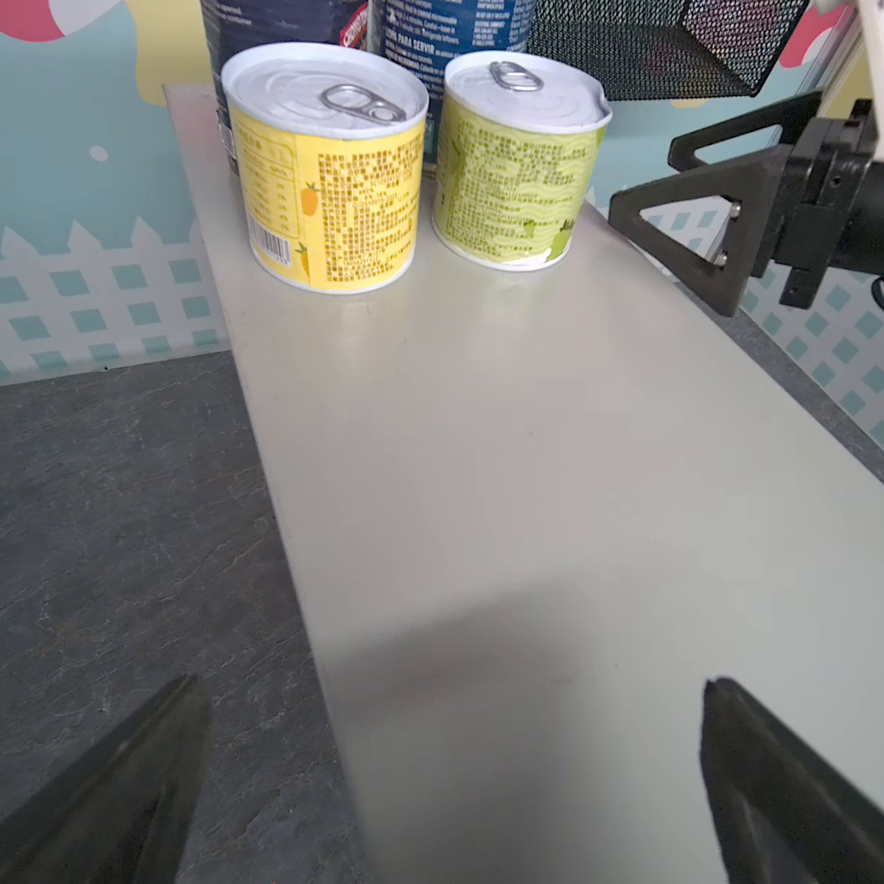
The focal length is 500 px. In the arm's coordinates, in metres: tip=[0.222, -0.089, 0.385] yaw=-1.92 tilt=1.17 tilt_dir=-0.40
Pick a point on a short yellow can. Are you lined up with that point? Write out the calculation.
Short yellow can: pixel (325, 105)
Where the gripper would land if it went straight down: (430, 744)
Offset right in the image ≈ -0.048 m
Offset up in the image ≈ 0.177 m
Image right, in the arm's axes = (cos(yaw), sin(yaw)) = (cos(-1.92), sin(-1.92)) = (-0.342, -0.940)
Image up, in the arm's axes = (-sin(yaw), cos(yaw)) = (0.940, -0.342)
Move = offset right × image right + offset up × image up = -0.048 × (-0.342, -0.940) + 0.177 × (0.940, -0.342) = (0.183, -0.015) m
Target = tip + move = (0.222, -0.089) + (0.183, -0.015) = (0.405, -0.104) m
Length of the move = √(0.183² + (-0.015)²) = 0.184 m
Lined up (within 0.02 m)? 0.184 ≥ 0.02, so no
